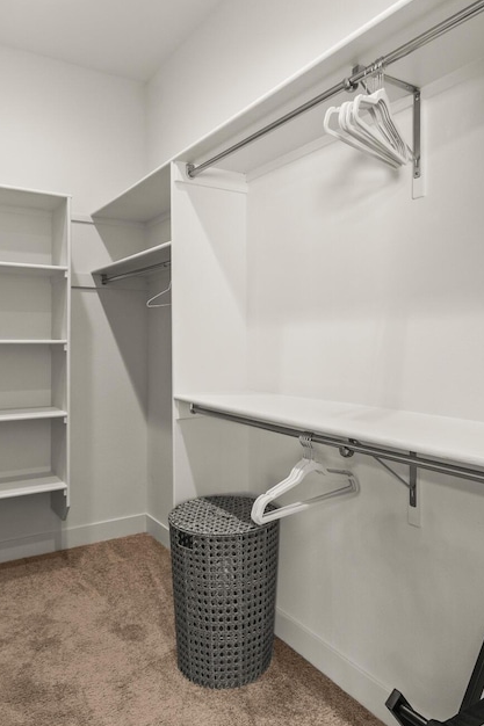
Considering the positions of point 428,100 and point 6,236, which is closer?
point 428,100

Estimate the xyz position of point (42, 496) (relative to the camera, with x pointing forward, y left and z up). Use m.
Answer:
(3.20, 1.11, -0.74)

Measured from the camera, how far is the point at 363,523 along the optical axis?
187 centimetres

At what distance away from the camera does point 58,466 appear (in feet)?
10.1

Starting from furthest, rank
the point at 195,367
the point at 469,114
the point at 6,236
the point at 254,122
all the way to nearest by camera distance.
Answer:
the point at 6,236
the point at 195,367
the point at 254,122
the point at 469,114

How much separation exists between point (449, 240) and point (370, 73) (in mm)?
493

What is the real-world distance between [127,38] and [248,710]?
3.10m

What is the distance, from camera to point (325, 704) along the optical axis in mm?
1904

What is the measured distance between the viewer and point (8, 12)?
2.65 m

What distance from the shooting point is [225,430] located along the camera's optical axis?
2471mm

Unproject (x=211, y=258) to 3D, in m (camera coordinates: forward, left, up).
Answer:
(2.27, 0.12, 0.43)

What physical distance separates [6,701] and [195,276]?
1.60 m

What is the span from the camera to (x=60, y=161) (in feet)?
10.4

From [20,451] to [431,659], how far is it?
228cm

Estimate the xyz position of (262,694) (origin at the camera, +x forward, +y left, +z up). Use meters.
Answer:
(1.96, -0.07, -1.09)

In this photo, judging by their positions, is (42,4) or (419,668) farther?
(42,4)

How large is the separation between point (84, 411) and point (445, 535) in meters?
2.26

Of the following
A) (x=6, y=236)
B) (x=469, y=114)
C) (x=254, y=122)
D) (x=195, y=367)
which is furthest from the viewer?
(x=6, y=236)

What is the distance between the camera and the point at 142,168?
3.45 metres

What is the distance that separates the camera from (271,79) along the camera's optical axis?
2.22 m

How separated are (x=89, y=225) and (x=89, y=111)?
0.69 meters

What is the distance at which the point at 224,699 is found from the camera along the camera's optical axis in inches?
76.3

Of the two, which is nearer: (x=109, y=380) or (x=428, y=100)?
(x=428, y=100)
